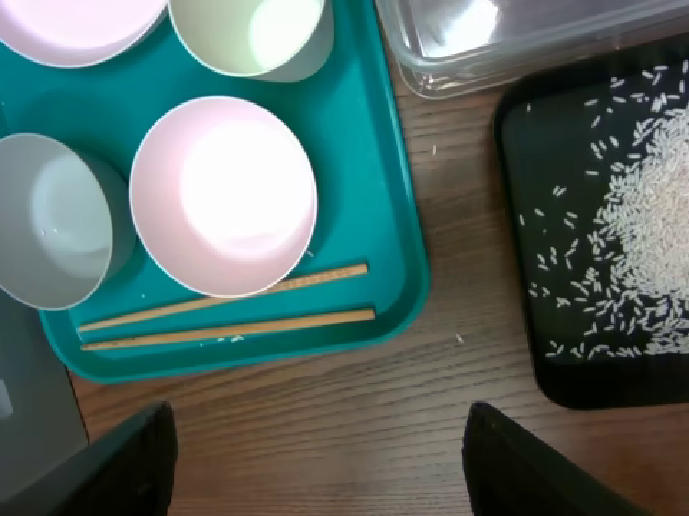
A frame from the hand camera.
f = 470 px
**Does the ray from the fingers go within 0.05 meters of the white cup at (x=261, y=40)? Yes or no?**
No

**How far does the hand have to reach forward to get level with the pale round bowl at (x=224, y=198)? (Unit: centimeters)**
23.4 centimeters ahead.

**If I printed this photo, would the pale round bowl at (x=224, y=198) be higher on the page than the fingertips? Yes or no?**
Yes.

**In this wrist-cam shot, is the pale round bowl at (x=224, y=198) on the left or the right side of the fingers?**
That's left.

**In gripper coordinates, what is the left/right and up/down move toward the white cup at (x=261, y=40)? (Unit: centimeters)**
To center the white cup at (x=261, y=40) on the tool axis, the gripper moves 3.7 centimeters to the left and 7.3 centimeters up.

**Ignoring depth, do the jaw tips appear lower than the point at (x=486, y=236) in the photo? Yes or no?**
Yes.

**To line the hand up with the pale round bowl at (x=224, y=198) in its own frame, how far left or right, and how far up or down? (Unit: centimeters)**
It's 6.5 centimeters to the left and 2.5 centimeters down in the gripper's frame.

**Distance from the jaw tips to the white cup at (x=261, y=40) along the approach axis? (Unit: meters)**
About 0.255 meters.

